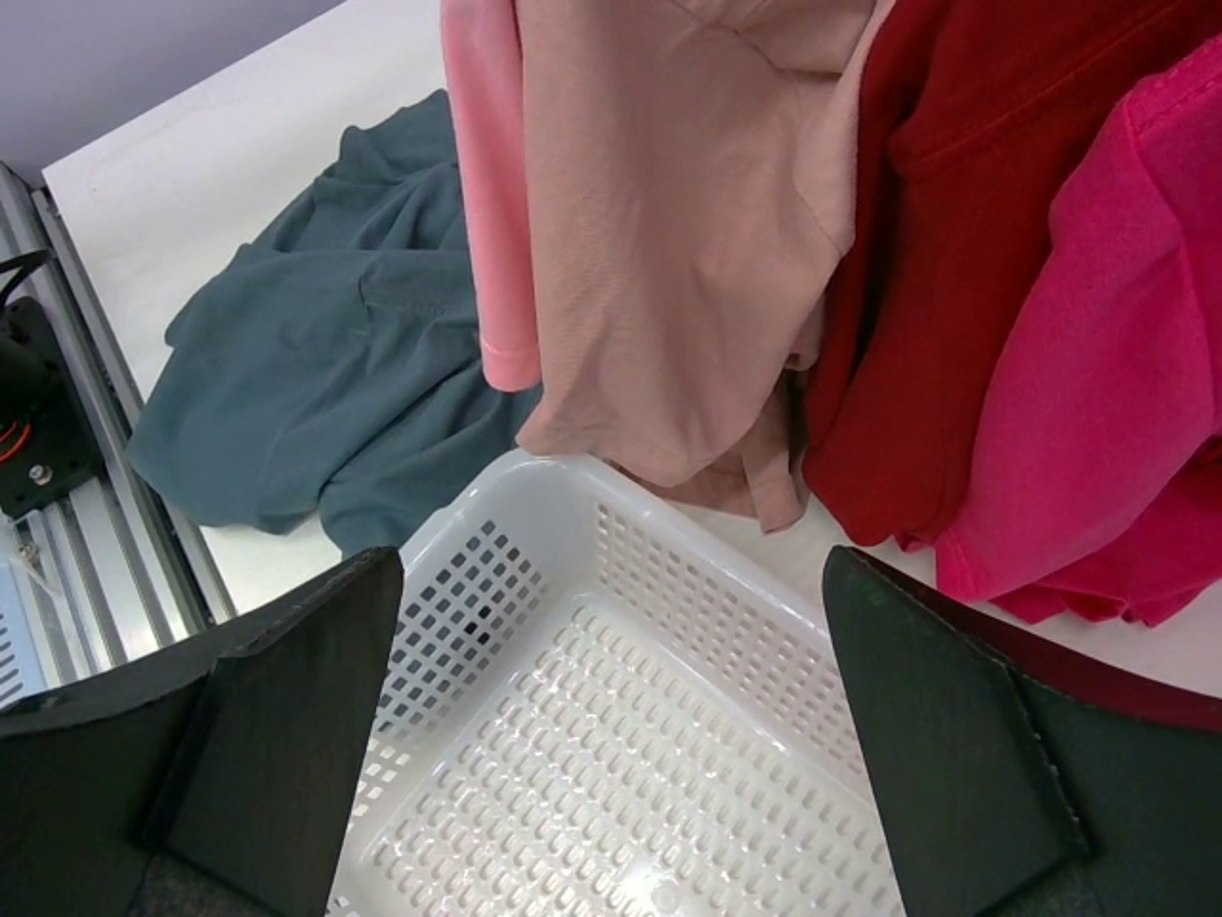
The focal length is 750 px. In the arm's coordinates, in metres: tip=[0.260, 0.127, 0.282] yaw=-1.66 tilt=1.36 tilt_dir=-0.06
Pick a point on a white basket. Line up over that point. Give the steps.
White basket: pixel (613, 726)
Going straight down, the gripper lands at: (680, 745)
Error right in the image ≈ -0.035 m
Error up in the image ≈ 0.010 m
Image right, in the arm's axes = (cos(yaw), sin(yaw)) = (cos(-1.66), sin(-1.66)) = (-0.089, -0.996)
Image up, in the arm's axes = (-sin(yaw), cos(yaw)) = (0.996, -0.089)
Move = error right × image right + error up × image up = -0.035 × (-0.089, -0.996) + 0.010 × (0.996, -0.089) = (0.013, 0.034) m
Target = tip + move = (0.260, 0.127) + (0.013, 0.034) = (0.273, 0.161) m
Length of the move = √(0.013² + 0.034²) = 0.036 m
Lined up to begin with (within 0.02 m)? 0.036 ≥ 0.02, so no
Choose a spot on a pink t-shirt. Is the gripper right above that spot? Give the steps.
Pink t-shirt: pixel (1093, 511)
Going straight down, the gripper lands at: (680, 745)
Error right in the image ≈ 0.160 m
Error up in the image ≈ 0.057 m
Image right, in the arm's axes = (cos(yaw), sin(yaw)) = (cos(-1.66), sin(-1.66)) = (-0.089, -0.996)
Image up, in the arm's axes = (-sin(yaw), cos(yaw)) = (0.996, -0.089)
Move = error right × image right + error up × image up = 0.160 × (-0.089, -0.996) + 0.057 × (0.996, -0.089) = (0.043, -0.164) m
Target = tip + move = (0.260, 0.127) + (0.043, -0.164) = (0.303, -0.037) m
Length of the move = √(0.043² + (-0.164)²) = 0.170 m
Lined up (within 0.02 m)? 0.170 ≥ 0.02, so no
